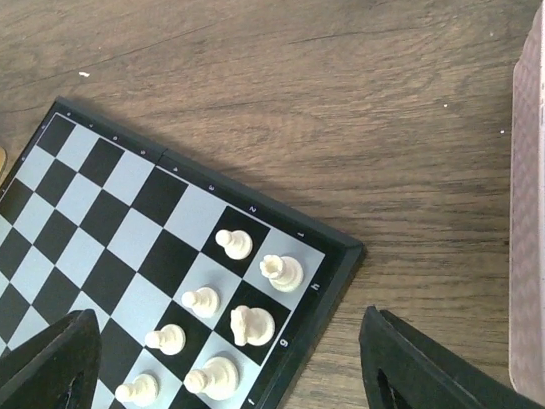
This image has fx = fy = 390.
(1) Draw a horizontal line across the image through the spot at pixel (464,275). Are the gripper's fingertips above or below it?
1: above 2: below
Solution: 2: below
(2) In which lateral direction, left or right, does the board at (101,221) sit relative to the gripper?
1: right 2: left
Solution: 2: left
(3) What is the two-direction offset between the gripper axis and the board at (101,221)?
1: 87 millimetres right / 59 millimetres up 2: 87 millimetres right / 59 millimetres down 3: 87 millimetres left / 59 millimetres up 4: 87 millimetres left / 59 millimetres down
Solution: 4: 87 millimetres left / 59 millimetres down
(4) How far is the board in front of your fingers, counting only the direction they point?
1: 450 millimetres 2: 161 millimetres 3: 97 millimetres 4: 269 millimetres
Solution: 2: 161 millimetres
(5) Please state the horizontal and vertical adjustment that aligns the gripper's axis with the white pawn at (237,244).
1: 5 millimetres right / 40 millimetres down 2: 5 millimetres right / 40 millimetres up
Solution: 1: 5 millimetres right / 40 millimetres down
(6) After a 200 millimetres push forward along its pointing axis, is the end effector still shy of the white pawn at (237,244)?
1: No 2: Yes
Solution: 1: No
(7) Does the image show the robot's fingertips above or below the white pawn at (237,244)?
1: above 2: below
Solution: 2: below
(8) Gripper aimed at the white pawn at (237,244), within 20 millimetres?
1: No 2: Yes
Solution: 1: No
